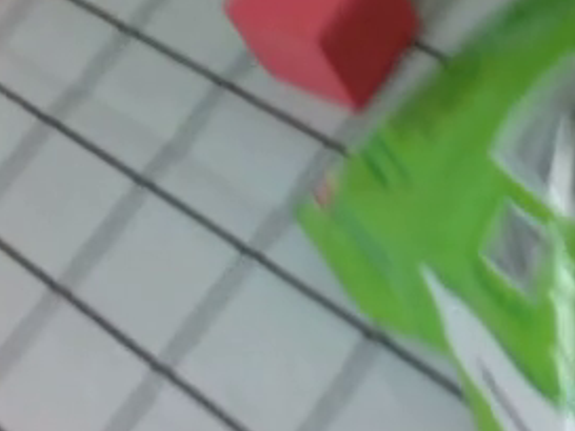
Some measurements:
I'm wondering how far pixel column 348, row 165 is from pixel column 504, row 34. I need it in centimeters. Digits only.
5.1
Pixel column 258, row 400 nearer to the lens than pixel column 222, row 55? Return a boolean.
true
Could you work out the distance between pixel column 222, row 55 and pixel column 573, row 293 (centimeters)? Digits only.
19.0
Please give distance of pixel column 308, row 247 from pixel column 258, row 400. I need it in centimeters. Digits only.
4.4
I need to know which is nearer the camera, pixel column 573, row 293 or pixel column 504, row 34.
pixel column 573, row 293
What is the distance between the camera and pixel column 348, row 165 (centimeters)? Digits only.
31.6
